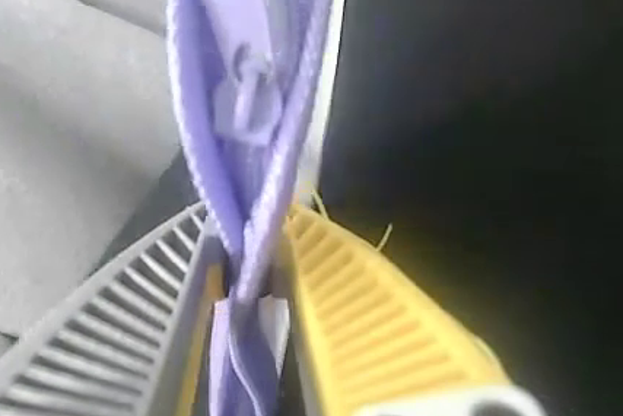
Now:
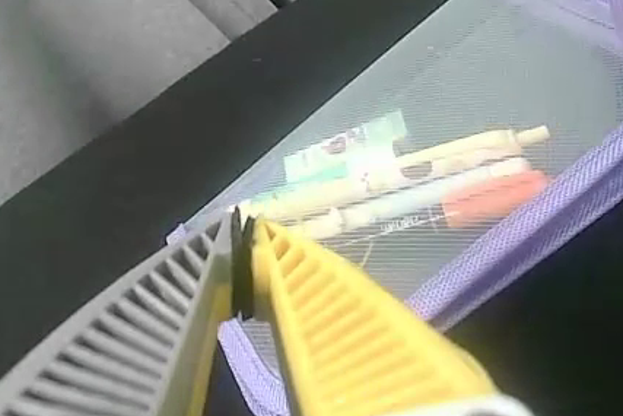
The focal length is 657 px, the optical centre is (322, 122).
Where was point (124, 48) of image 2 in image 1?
[139, 116]
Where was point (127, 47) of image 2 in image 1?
[142, 113]
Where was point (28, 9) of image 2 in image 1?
[36, 109]
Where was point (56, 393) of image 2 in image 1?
on the gripper
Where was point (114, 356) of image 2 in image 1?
on the gripper
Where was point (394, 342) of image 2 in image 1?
on the gripper
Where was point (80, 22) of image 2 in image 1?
[89, 105]
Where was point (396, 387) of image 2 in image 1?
on the gripper
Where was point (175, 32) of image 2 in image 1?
hidden
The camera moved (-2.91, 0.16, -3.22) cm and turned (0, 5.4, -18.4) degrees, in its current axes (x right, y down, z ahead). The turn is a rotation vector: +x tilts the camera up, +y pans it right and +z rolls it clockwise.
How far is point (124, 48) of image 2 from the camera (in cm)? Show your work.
Same point in image 1: (139, 116)
Lens distortion: small
With the camera's turn undone = (139, 116) rotated by (0, -5.4, 18.4) degrees = (83, 47)
Shift in x = 83 − 124 = -41 px
Pixels from centre = 83 − 322 = -239 px
Depth = (focal length × move right − pixels from centre × move ahead) ÷ shift = (657 × (-2.91) − (-239) × (-3.22)) ÷ (-41) = (-1911.87 − 769.58) ÷ (-41) = -2681.45 ÷ (-41) = 65.4 cm
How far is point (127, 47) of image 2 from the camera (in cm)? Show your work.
Same point in image 1: (142, 113)
Lens distortion: small
With the camera's turn undone = (142, 113) rotated by (0, -5.4, 18.4) degrees = (87, 45)
Shift in x = 87 − 127 = -40 px
Pixels from centre = 87 − 322 = -235 px
Depth = (focal length × move right − pixels from centre × move ahead) ÷ shift = (657 × (-2.91) − (-235) × (-3.22)) ÷ (-40) = (-1911.87 − 756.7) ÷ (-40) = -2668.57 ÷ (-40) = 66.7 cm
